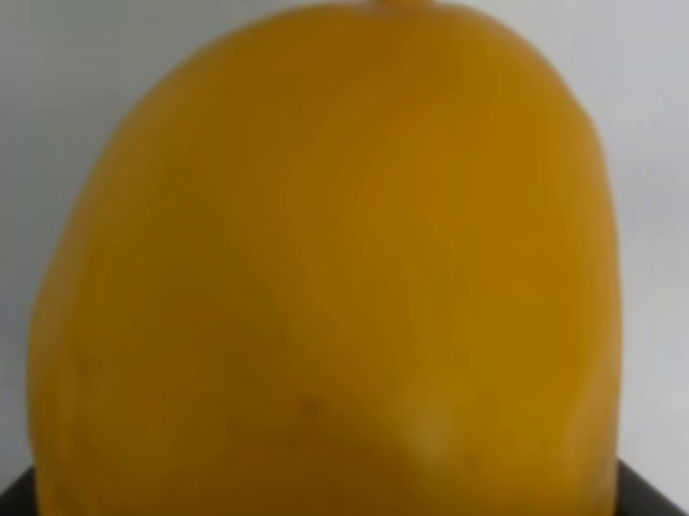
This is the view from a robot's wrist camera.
Please give distance of the surface at [559, 54] from the surface at [99, 47]. Reply in plain English.

roughly 8.8 centimeters

Between the surface at [84, 119] and the surface at [617, 204], how far is it? Reply in plain English.

Around 10.6 centimeters.

Tell me the distance from the viewpoint to the surface at [623, 279]. Reply in plain English.

The depth is 16.9 centimeters.

How much distance separates the camera from the surface at [621, 161]? Reply in plain English.

I'd estimate 16.4 centimeters.

Camera distance of the surface at [559, 54]? Reply in plain English.

16.1 centimeters.

What's the as-the-crow-flies distance from the surface at [655, 222] to the surface at [621, 161]? Reply in plain English.

That's roughly 1.3 centimeters.

Is the surface at [655, 222] less than 12 centimeters away from where the picture was taken? True or false?

False.

